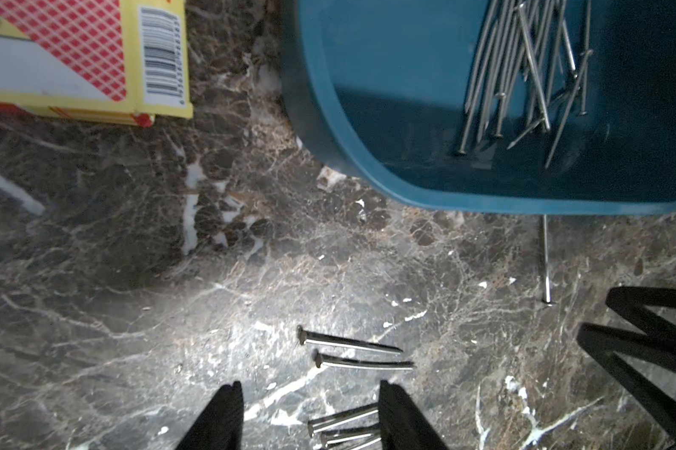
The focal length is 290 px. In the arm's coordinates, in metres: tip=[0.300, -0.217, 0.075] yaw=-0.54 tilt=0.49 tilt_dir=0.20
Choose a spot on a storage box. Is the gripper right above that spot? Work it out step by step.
Storage box: at (54, 52)
Spot straight below the gripper: (270, 322)
Error right in the picture: about -0.072 m
Error up in the picture: about 0.105 m
Picture right, in the arm's axes = (cos(yaw), sin(yaw)) = (cos(-0.54), sin(-0.54)) = (0.858, -0.514)
Picture up, in the arm's axes = (-sin(yaw), cos(yaw)) = (0.514, 0.858)
Move = error right * picture right + error up * picture up = -0.072 * (0.858, -0.514) + 0.105 * (0.514, 0.858) = (-0.008, 0.127) m
New position = tip + move = (0.300, -0.217) + (-0.008, 0.127) = (0.292, -0.090) m
Distance to move = sqrt((-0.008)^2 + 0.127^2) = 0.127 m
Lined up (within 0.02 m)? 0.127 >= 0.02, so no
